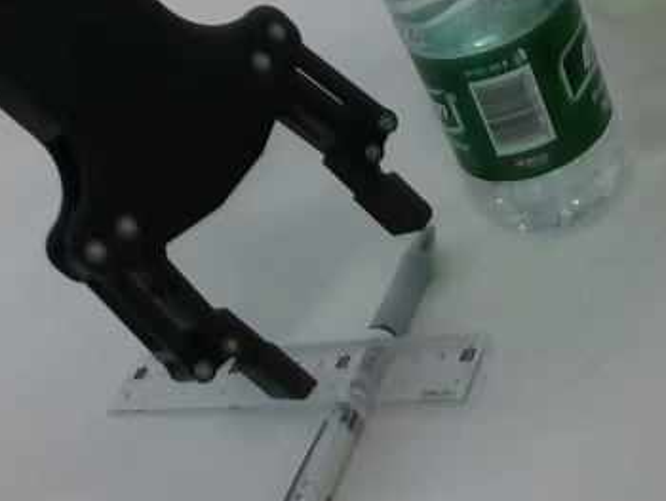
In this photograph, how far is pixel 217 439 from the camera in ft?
1.332

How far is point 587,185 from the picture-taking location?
1.311 feet

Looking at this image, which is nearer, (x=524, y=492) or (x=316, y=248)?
(x=524, y=492)

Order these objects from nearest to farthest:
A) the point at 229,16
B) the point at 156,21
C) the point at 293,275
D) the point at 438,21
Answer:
1. the point at 156,21
2. the point at 438,21
3. the point at 293,275
4. the point at 229,16

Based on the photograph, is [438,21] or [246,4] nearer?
[438,21]

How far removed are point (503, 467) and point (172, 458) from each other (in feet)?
0.412

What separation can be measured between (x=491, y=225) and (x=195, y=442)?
13.5 cm

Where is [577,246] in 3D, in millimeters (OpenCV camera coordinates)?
(86, -1, 402)

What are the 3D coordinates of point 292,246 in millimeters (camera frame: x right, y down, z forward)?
(-17, -2, 474)

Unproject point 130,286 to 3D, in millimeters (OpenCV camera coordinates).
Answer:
(-54, 10, 311)

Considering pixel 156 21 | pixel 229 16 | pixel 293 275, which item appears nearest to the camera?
pixel 156 21

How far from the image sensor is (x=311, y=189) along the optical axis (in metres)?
0.500

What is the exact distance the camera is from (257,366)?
355 millimetres

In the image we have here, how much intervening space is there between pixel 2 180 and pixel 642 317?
386 mm

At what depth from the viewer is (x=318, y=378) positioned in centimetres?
40.3

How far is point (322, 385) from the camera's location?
401mm

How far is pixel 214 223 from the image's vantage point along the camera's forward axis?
512 mm

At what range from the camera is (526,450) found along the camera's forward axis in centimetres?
34.5

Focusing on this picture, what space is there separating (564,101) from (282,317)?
0.138 m

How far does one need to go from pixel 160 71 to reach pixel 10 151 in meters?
0.366

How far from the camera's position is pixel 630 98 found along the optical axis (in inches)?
17.84

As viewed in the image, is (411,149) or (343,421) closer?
(343,421)

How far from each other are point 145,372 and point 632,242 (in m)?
0.192
